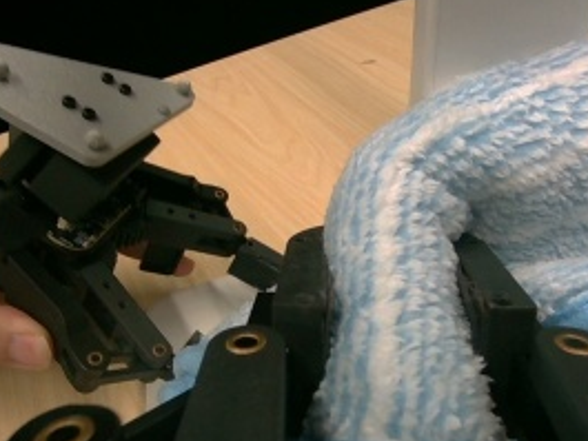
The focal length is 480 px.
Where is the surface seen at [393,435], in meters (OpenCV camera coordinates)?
(0.014, 0.030, 0.066)

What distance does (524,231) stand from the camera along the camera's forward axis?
0.300 feet

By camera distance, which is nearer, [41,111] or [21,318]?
[41,111]

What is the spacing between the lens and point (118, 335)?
191 millimetres

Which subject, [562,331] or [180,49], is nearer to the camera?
[562,331]

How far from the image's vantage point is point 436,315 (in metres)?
0.07

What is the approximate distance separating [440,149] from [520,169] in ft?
0.05

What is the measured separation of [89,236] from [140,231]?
0.104 ft

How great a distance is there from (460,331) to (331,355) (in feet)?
0.07

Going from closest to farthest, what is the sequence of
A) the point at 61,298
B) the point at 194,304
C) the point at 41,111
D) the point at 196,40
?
the point at 41,111 < the point at 61,298 < the point at 194,304 < the point at 196,40

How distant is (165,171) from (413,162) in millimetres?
174

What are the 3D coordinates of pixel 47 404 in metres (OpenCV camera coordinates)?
(-0.122, 0.092, 0.249)

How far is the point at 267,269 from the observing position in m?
0.24

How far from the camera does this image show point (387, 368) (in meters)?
0.07

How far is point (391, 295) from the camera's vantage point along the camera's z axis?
0.08 meters

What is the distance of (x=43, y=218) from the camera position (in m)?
0.19

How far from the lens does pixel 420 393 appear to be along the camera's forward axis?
0.07 meters

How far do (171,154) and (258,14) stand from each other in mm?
935

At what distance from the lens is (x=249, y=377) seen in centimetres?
6.1

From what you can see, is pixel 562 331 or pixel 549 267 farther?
pixel 549 267

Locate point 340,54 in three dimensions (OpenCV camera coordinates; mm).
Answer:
(49, -172, 501)

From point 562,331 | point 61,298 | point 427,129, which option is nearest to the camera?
point 562,331

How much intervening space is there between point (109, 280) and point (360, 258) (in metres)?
0.14
